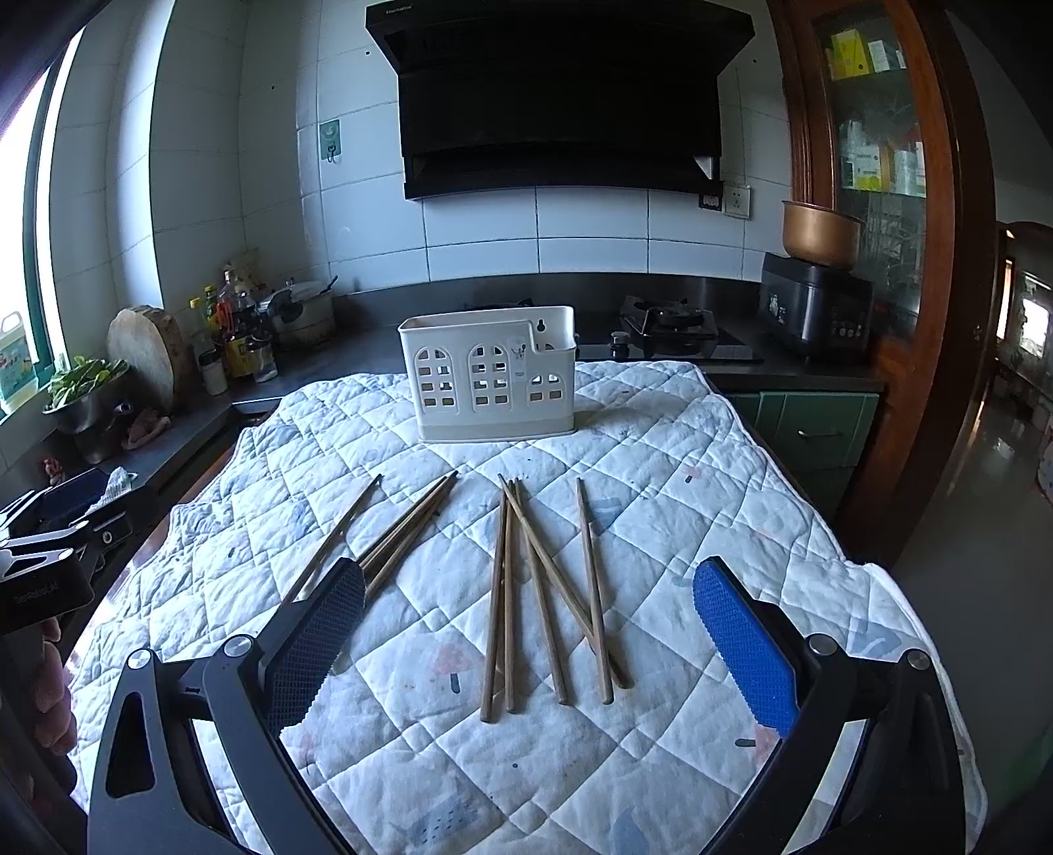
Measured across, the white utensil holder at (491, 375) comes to 18.6 cm.
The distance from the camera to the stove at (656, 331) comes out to 89.4 cm.
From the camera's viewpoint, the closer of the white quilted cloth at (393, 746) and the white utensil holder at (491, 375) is the white quilted cloth.
